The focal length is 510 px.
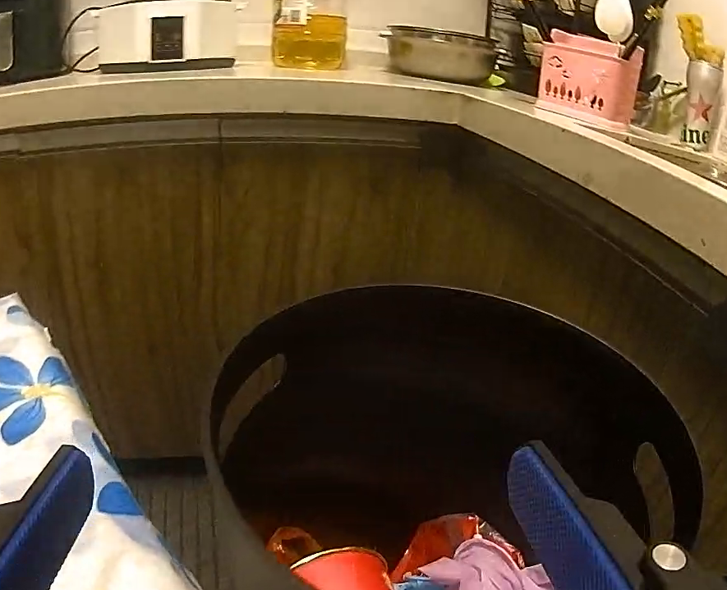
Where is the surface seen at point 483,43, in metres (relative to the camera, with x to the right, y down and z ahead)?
(0.273, -0.544, 0.988)

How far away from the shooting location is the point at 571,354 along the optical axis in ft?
0.940

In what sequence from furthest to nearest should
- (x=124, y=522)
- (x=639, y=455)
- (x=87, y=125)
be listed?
(x=87, y=125), (x=639, y=455), (x=124, y=522)

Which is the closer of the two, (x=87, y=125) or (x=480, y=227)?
(x=87, y=125)

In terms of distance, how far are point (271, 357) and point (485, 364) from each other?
0.139m

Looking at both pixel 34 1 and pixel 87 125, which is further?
pixel 34 1

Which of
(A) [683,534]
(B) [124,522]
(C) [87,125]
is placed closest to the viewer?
(A) [683,534]

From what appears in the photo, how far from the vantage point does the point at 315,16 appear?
0.900 metres

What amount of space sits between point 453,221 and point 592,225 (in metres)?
0.322

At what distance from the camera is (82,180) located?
626mm

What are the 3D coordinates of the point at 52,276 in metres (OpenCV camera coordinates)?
(-0.473, -0.032, 0.674)

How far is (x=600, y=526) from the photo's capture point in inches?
3.09

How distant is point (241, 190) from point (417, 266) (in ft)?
1.027

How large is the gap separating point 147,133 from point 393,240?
0.408m

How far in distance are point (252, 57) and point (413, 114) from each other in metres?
0.528

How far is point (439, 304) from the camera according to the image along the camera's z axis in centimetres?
30.7

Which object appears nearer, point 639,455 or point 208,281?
point 639,455

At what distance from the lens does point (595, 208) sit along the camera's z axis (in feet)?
1.565

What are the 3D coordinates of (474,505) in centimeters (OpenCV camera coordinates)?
(8.6, 15.4, 34.8)

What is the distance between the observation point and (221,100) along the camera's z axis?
62.2 cm

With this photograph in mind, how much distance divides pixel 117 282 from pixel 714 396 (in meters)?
0.767

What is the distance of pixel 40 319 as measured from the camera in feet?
2.293

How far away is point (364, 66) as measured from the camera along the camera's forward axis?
116.8 centimetres
